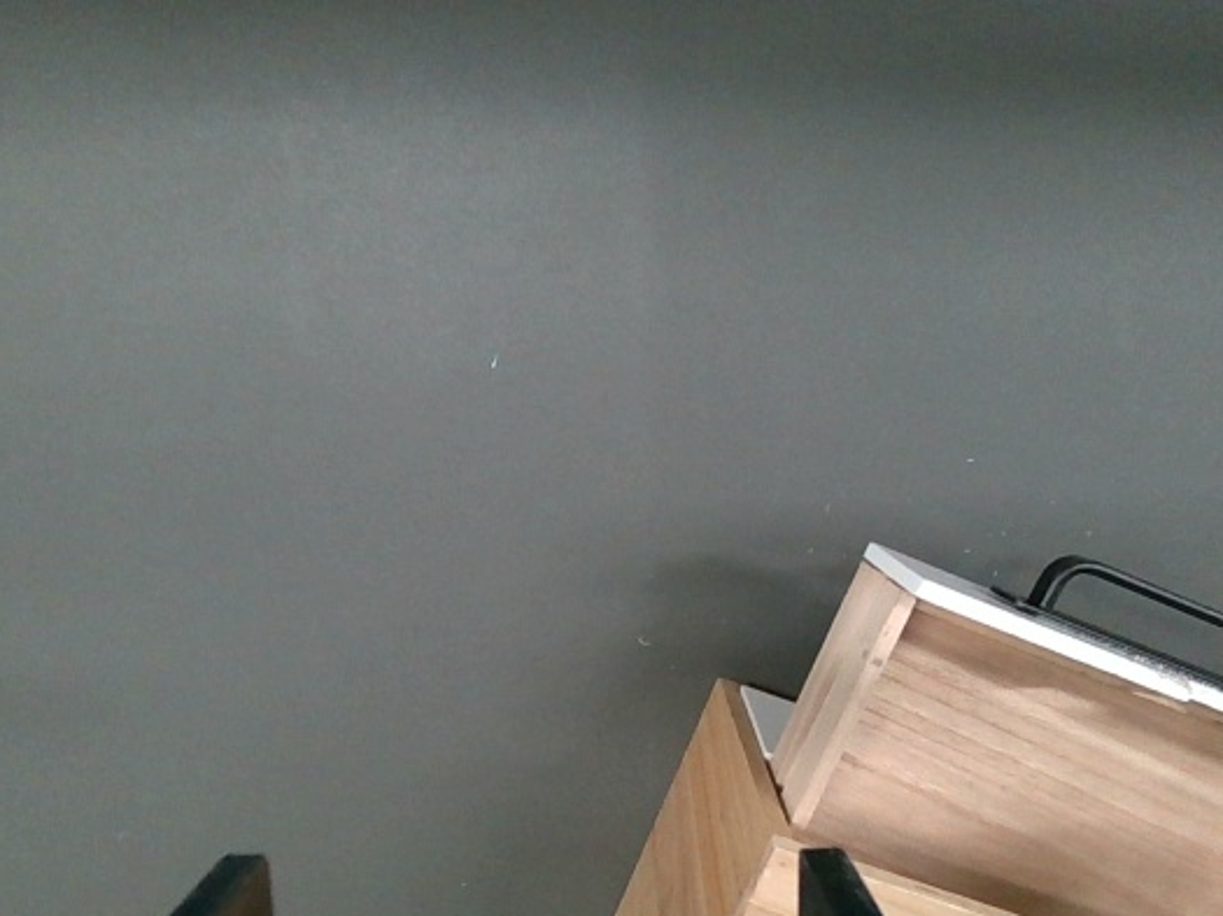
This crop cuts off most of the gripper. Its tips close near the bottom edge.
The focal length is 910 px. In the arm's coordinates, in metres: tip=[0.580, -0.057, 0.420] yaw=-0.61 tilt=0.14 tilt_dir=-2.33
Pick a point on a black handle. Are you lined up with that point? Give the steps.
Black handle: pixel (1051, 581)
Going straight down, the gripper lands at: (594, 515)
Offset right in the image ≈ 0.226 m
Offset up in the image ≈ -0.011 m
Image right, in the arm's axes = (cos(yaw), sin(yaw)) = (cos(-0.61), sin(-0.61)) = (0.820, -0.573)
Image up, in the arm's axes = (-sin(yaw), cos(yaw)) = (0.573, 0.820)
Move = offset right · image right + offset up · image up = 0.226 · (0.820, -0.573) + (-0.011) · (0.573, 0.820) = (0.179, -0.139) m
Target = tip + move = (0.580, -0.057) + (0.179, -0.139) = (0.759, -0.196) m
Distance to move = √(0.179² + (-0.139)²) = 0.227 m
Lined up (within 0.02 m)? 0.227 ≥ 0.02, so no
